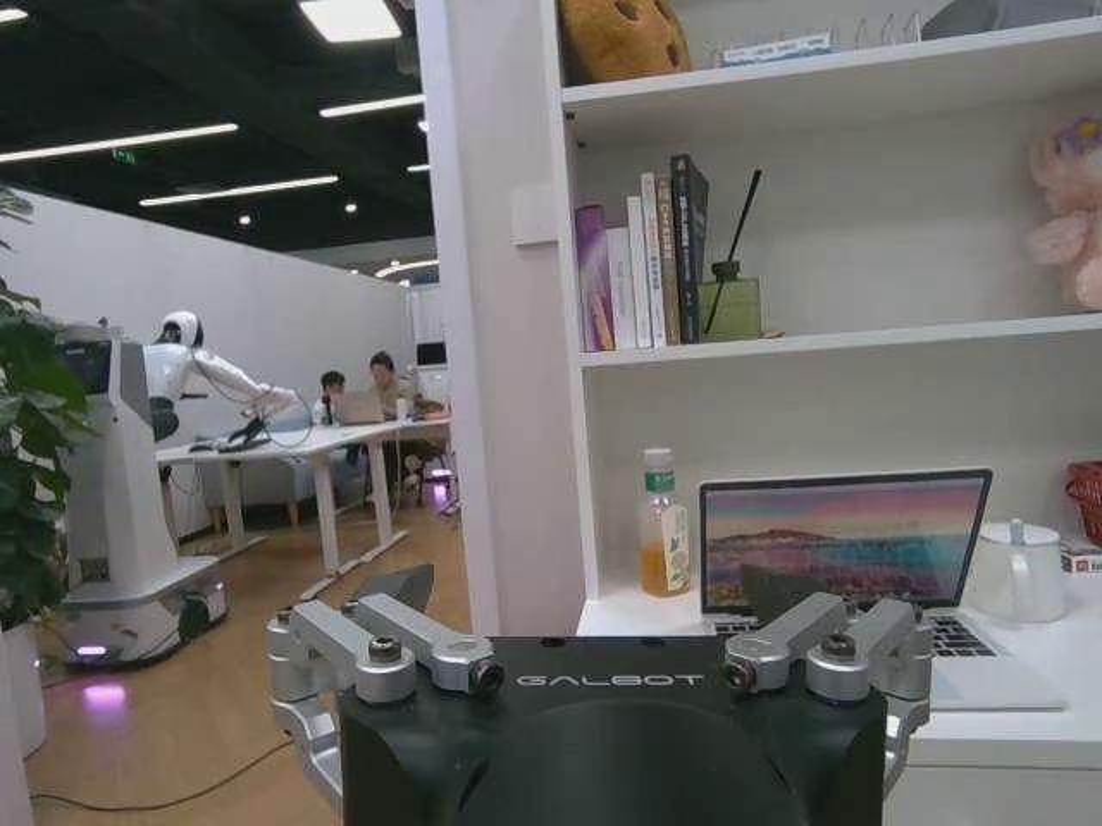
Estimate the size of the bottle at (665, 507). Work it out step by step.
True span: about 20.3 cm
Edge pixels: (665, 449), (665, 596)
Span in pixels = 596 - 449 = 147 px
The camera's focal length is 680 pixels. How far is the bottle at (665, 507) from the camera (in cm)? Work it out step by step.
Depth = focal length * true span / span in pixels = 680 * 20.3 / 147 = 93.9 cm
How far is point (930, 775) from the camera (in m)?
0.57
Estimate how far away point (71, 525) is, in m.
2.59
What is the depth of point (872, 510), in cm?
73.1
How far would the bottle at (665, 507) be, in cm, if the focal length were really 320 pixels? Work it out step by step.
Depth = focal length * true span / span in pixels = 320 * 20.3 / 147 = 44.2 cm
